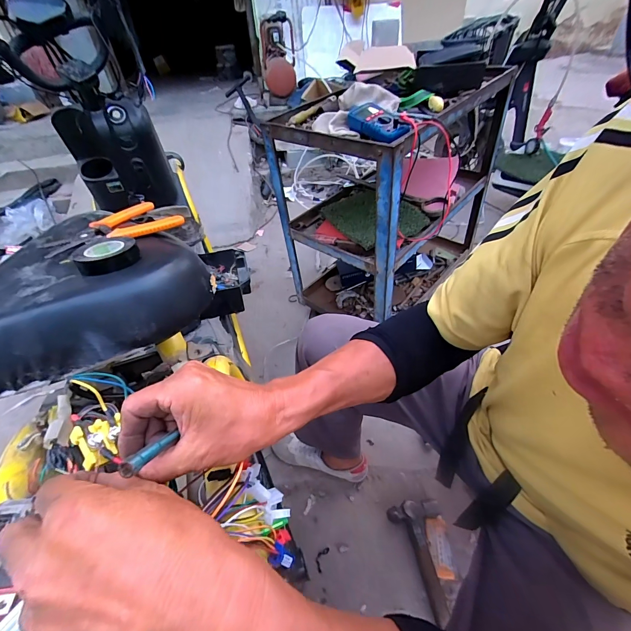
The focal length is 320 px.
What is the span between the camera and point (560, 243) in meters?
0.244

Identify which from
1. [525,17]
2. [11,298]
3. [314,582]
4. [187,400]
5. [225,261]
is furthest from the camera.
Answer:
[525,17]

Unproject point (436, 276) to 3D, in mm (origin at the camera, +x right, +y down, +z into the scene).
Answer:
(457, -148, 1224)

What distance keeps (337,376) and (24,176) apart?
100.55 inches

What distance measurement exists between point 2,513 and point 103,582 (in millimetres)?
209

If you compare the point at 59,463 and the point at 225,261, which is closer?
the point at 59,463

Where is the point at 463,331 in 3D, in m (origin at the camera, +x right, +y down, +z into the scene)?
(0.160, 0.018, 0.350)

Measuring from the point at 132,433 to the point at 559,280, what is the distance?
0.349 meters

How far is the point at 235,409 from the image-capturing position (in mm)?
261

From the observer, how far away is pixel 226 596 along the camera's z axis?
168 millimetres

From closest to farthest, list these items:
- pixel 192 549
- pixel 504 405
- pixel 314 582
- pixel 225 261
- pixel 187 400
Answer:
pixel 192 549 < pixel 187 400 < pixel 504 405 < pixel 314 582 < pixel 225 261

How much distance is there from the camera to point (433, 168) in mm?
1123

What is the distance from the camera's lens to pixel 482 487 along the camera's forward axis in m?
0.461

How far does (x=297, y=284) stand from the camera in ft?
3.893

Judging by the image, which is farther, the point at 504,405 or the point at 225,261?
the point at 225,261

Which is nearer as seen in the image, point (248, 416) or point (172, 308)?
point (248, 416)

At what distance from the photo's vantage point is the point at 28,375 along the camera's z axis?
301 mm

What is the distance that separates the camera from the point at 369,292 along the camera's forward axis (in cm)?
122.7

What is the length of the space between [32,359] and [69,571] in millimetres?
210

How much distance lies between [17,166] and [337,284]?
213.7cm

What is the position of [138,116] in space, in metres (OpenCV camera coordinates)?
(-0.410, -0.459, 0.748)

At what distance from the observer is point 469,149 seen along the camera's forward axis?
171.0cm

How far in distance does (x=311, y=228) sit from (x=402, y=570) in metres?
0.923
